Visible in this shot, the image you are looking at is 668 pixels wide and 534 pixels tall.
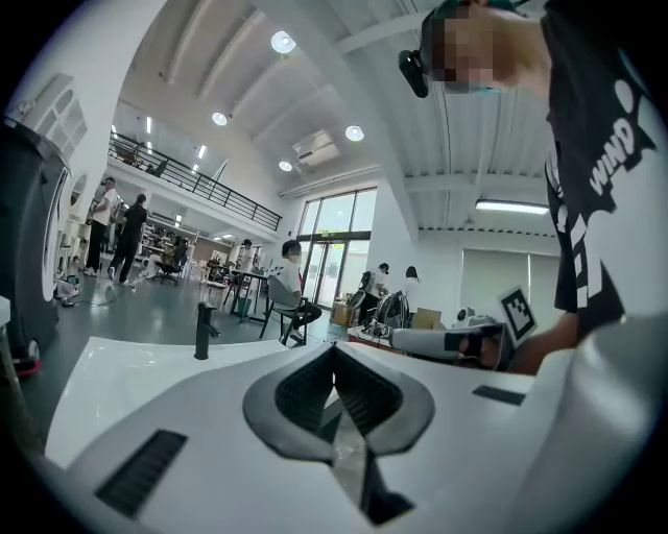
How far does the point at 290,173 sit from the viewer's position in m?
6.093

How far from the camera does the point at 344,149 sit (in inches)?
172.14

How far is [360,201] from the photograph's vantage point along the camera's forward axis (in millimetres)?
5281

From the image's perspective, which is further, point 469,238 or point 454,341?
point 469,238

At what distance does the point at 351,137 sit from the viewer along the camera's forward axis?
3557 mm

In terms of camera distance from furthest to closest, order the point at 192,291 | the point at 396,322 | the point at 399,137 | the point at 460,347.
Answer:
the point at 192,291
the point at 399,137
the point at 396,322
the point at 460,347

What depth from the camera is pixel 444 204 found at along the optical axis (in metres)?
2.414

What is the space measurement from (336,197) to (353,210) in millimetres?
1141

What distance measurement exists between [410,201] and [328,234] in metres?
3.512

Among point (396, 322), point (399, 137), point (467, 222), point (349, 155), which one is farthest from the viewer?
point (349, 155)

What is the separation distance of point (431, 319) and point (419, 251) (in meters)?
1.632

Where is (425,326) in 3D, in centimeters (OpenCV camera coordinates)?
(196.5, 131.3, 298.5)

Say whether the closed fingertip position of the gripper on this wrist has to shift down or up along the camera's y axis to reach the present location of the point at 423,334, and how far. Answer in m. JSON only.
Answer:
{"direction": "down", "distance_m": 0.025}

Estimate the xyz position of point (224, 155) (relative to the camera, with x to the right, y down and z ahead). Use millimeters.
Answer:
(-4065, -4130, 4472)

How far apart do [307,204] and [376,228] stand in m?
3.649

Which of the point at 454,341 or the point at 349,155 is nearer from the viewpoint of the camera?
the point at 454,341

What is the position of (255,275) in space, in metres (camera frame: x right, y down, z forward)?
(-1.171, 0.147, 2.204)

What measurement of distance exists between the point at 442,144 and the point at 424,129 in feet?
0.976

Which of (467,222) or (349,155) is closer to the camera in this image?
(467,222)

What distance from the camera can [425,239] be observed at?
3.567 metres

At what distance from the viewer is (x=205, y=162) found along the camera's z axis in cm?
427.6

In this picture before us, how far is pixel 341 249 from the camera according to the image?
5.210 metres

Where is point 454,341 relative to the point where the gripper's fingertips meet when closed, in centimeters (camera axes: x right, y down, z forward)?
(12.3, 2.9, 2.7)

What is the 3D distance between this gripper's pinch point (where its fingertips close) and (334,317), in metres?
3.669

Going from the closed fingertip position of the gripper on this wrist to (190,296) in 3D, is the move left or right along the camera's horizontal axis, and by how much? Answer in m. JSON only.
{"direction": "left", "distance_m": 2.853}

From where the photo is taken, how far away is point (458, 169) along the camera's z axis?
5.214 feet

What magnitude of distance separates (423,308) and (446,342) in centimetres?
379.4
